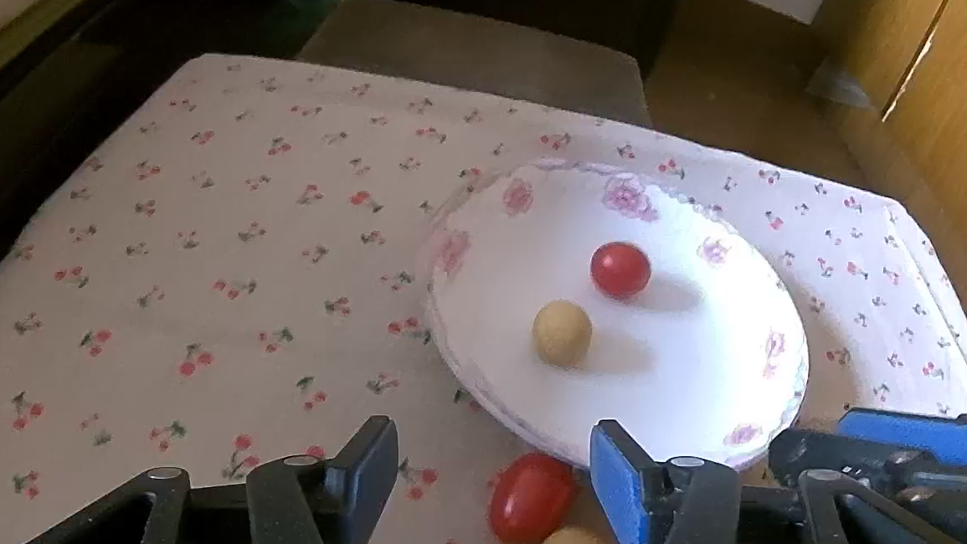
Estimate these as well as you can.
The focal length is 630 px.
camera range to the cherry tomato at (534,491): 20.9 cm
width across the tan round fruit at (563,329): 2.5 cm
the tan round fruit at (563,329) camera depth: 26.0 cm
